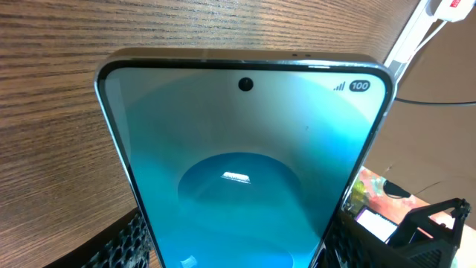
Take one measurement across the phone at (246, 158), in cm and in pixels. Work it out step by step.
True size ≈ 6.9 cm
Endpoints: (120, 158), (364, 158)
Size in pixels = 364 − 120 = 244 px
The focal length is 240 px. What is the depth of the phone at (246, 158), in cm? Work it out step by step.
Distance from the camera = focal length × true size ÷ size in pixels = 240 × 6.9 ÷ 244 = 6.8 cm
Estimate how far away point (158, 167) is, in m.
0.070
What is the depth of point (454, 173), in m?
0.690
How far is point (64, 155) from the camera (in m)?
0.093
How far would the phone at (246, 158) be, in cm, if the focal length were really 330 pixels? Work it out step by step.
Distance from the camera = focal length × true size ÷ size in pixels = 330 × 6.9 ÷ 244 = 9.3 cm
